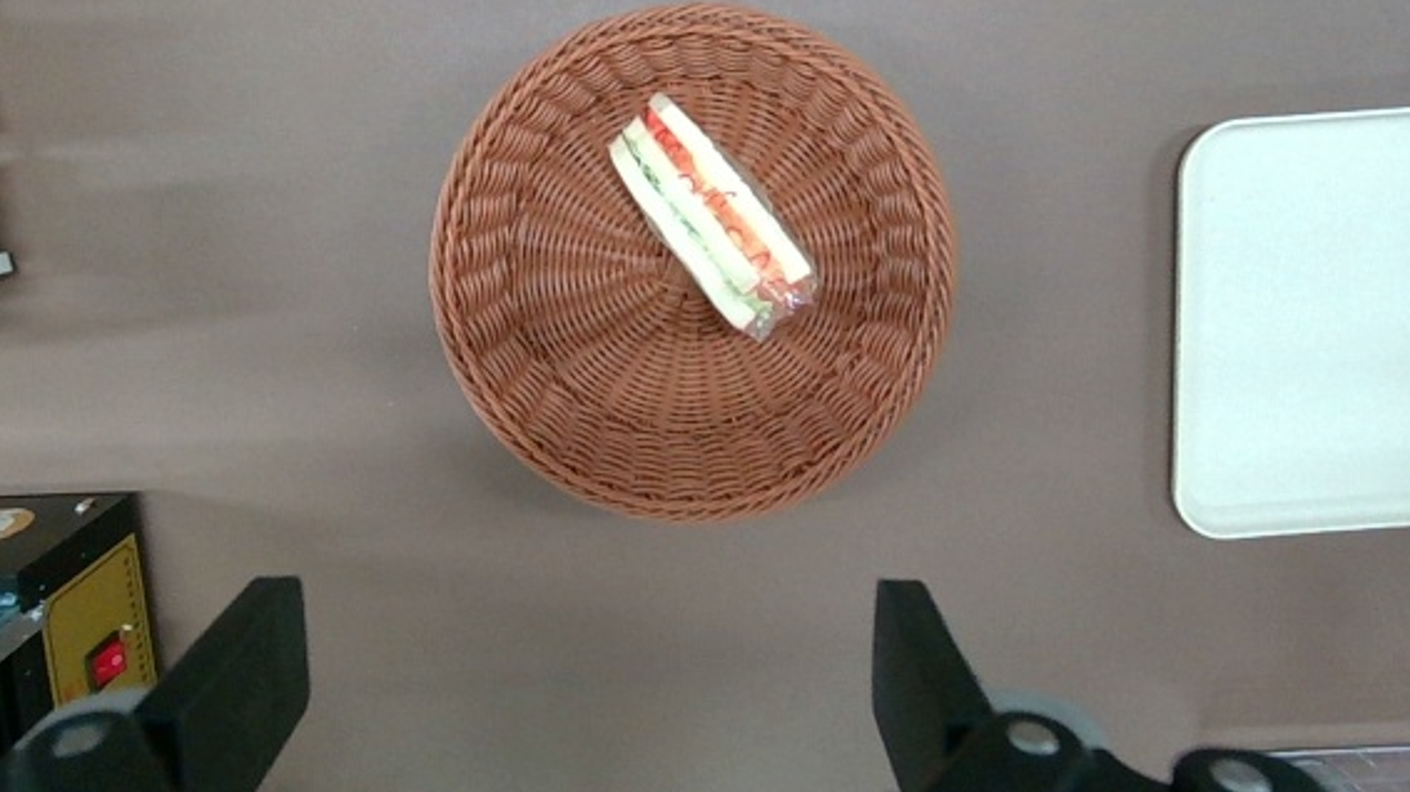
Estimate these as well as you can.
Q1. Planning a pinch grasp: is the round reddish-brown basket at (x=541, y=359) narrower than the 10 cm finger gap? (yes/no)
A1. No

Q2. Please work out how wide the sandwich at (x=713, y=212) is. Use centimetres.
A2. About 4.9 cm

